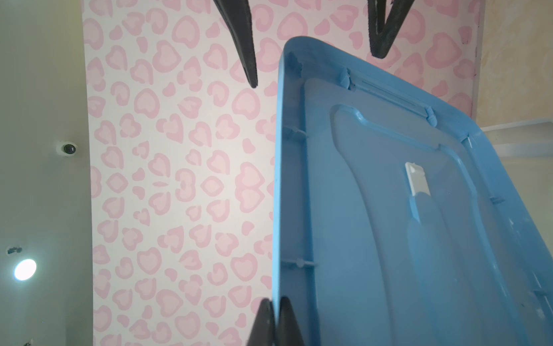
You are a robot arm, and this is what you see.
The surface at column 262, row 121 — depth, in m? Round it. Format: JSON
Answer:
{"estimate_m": 0.56}
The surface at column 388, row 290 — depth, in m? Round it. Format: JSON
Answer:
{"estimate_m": 0.12}
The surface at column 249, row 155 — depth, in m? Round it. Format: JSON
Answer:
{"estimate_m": 0.57}
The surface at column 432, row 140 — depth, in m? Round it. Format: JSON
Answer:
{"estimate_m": 0.20}
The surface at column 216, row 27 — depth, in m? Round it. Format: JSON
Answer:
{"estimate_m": 0.56}
